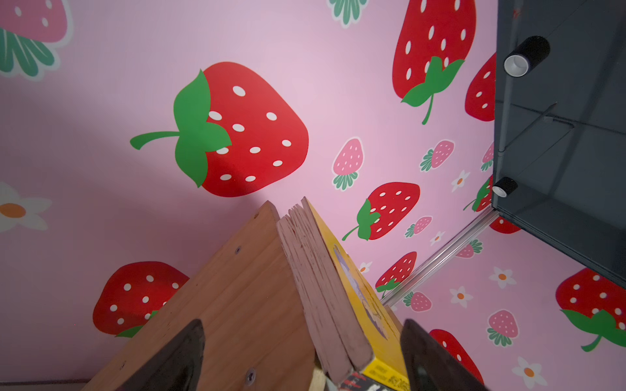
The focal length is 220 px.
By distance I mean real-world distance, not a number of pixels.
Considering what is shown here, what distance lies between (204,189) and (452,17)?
449 mm

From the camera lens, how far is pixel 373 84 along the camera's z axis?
342 millimetres

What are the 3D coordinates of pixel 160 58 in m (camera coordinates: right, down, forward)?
(-0.146, -0.141, 0.223)

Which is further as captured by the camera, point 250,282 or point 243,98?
point 243,98

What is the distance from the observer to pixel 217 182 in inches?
12.63

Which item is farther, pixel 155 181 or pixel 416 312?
pixel 416 312

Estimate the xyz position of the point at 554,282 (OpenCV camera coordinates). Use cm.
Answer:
(71.6, 20.2, 62.2)

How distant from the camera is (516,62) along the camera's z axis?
1442 millimetres

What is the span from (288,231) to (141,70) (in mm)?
213

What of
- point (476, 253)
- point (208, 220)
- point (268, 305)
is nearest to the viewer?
point (268, 305)

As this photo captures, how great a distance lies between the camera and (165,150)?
0.886 ft

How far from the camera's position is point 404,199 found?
21.38 inches

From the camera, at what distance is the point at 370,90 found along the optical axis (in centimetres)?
34.5

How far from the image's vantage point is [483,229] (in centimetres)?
77.7

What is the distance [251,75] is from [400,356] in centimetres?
30.9

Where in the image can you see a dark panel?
(558,136)

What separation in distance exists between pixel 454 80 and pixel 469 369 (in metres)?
0.736

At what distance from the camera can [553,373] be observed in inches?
21.71
